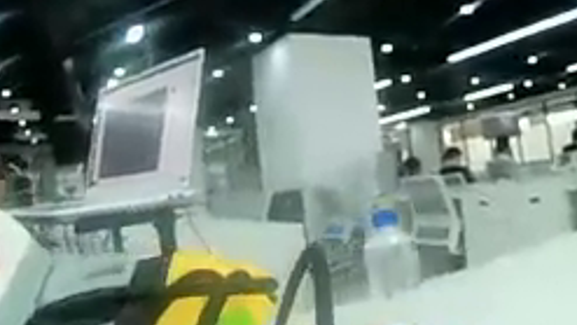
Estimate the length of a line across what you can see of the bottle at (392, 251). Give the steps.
Physical size ≈ 9.7 cm
Edge pixels: (392, 211), (392, 293)
Apparent size = 293 − 211 = 82 px
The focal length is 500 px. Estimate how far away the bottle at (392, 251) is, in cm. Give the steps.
Depth = focal length × physical size ÷ apparent size = 500 × 9.7 ÷ 82 = 59.1 cm
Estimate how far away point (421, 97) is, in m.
5.482
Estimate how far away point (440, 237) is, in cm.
326.2
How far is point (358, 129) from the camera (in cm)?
519.8
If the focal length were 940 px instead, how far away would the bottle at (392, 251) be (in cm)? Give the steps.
Depth = focal length × physical size ÷ apparent size = 940 × 9.7 ÷ 82 = 111.2 cm
